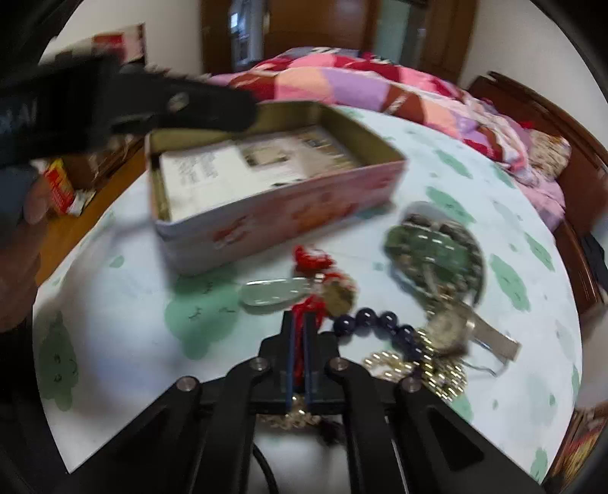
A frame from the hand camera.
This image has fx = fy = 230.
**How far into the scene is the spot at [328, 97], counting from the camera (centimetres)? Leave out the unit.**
65.1

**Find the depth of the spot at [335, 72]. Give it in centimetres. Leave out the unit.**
65.3

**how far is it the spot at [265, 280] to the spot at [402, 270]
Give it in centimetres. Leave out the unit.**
9.4

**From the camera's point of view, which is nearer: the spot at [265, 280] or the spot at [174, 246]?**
spot at [174, 246]

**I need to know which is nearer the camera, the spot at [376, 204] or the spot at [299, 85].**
spot at [376, 204]

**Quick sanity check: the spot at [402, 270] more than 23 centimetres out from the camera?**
No

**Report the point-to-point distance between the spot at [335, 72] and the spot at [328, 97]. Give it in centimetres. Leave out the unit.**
14.8

